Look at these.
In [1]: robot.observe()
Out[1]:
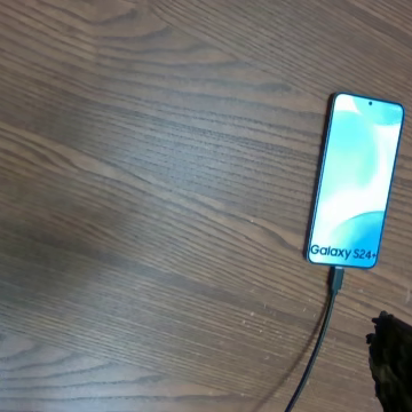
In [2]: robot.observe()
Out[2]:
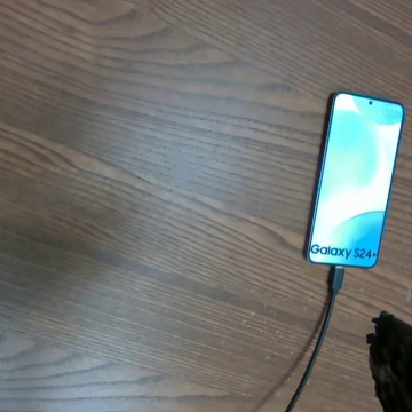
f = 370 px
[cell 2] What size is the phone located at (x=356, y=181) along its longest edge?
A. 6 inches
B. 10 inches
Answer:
A
